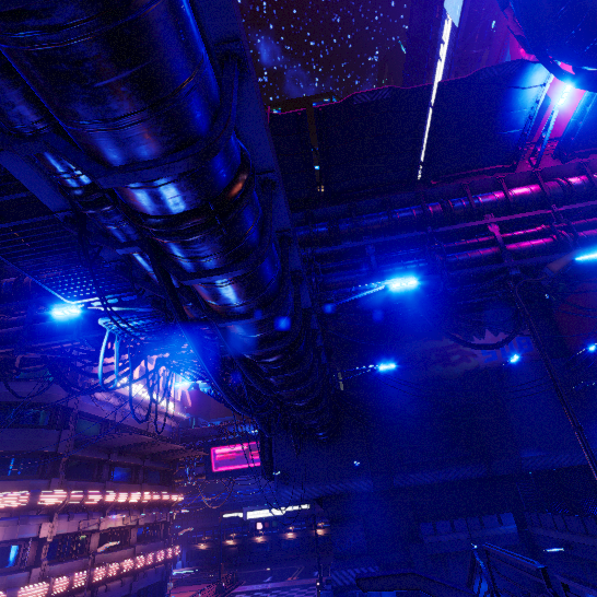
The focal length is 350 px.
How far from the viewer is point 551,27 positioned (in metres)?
9.12

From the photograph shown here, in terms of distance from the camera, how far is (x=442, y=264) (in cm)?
1378

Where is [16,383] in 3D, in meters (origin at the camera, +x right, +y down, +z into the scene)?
(-18.30, 5.57, 23.17)

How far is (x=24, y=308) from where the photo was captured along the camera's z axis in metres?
17.2

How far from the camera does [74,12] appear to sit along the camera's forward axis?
276cm

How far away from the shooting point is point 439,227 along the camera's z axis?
14.4 metres

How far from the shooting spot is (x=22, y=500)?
20.0 m

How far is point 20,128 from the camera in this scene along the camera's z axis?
14.2ft

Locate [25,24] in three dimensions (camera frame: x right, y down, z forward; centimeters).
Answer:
(-204, -204, 279)

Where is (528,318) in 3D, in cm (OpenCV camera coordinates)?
(391, 35, 579)

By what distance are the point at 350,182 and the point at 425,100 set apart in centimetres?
408

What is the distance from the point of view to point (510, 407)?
68.4ft

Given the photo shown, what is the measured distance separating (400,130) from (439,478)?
19902mm

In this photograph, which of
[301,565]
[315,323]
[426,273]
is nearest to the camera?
[315,323]

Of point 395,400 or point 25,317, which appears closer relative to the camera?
point 25,317

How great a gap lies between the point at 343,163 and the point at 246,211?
1074 centimetres

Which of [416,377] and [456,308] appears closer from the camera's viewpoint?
[416,377]

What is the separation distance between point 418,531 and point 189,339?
68.7 feet

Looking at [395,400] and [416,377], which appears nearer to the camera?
[395,400]

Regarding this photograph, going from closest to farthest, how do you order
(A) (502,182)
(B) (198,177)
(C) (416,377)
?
(B) (198,177)
(A) (502,182)
(C) (416,377)

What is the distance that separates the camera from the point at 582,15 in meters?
8.96

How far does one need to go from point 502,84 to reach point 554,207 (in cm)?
520

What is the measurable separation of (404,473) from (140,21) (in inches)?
941
